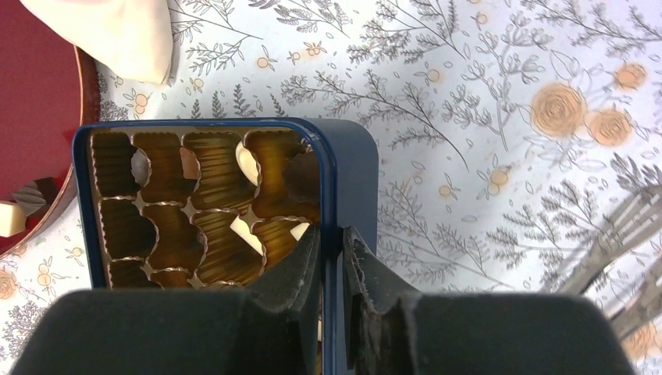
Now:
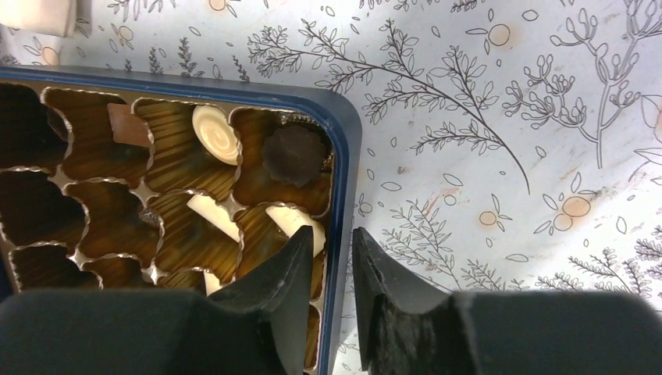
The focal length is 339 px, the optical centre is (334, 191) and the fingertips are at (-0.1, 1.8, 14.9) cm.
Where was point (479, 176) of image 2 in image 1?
[435, 162]
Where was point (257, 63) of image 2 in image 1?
[286, 97]
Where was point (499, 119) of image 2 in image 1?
[441, 123]
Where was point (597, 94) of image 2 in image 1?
[494, 105]
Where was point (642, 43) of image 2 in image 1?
[510, 77]
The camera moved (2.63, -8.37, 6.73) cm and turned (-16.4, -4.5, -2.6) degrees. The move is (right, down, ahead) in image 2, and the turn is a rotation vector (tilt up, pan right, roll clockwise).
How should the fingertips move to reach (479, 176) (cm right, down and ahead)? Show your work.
Match in image 1: (435, 162)
Lens distortion: small
Corrected for the turn = (435, 162) rotated by (16.4, 4.5, 2.6) degrees = (477, 62)
Disparity in y = 62 - 176 = -114 px
Pixels from centre = 62 - 191 = -129 px
Depth = (focal length * move down - pixels from centre * move ahead) / disparity = (339 * (-8.37) - (-129) * 6.73) / (-114) = (-2837.43 - (-868.17)) / (-114) = -1969.26 / (-114) = 17.3 cm
Right of the camera = (x - centre x) * depth / focal length = (479 - 334) * 17.3 / 339 = 7.4 cm
Down from the camera = (y - centre y) * depth / focal length = (176 - 191) * 17.3 / 339 = -0.8 cm
From the fingertips = (right, down, depth) - fingertips = (7.4, -0.8, 17.3) - (-0.1, 1.8, 14.9) = (7.5, -2.6, 2.4) cm
Between the fingers? no
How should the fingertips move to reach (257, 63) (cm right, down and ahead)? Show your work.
Match in image 1: (286, 97)
Lens distortion: small
Corrected for the turn = (286, 97) rotated by (16.4, 4.5, 2.6) degrees = (316, -21)
Disparity in y = -21 - 63 = -84 px
Pixels from centre = -21 - 191 = -212 px
Depth = (focal length * move down - pixels from centre * move ahead) / disparity = (339 * (-8.37) - (-212) * 6.73) / (-84) = (-2837.43 - (-1426.76)) / (-84) = -1410.67 / (-84) = 16.8 cm
Right of the camera = (x - centre x) * depth / focal length = (257 - 334) * 16.8 / 339 = -3.8 cm
Down from the camera = (y - centre y) * depth / focal length = (63 - 191) * 16.8 / 339 = -6.3 cm
From the fingertips = (right, down, depth) - fingertips = (-3.8, -6.3, 16.8) - (-0.1, 1.8, 14.9) = (-3.7, -8.1, 1.9) cm
Between the fingers? no
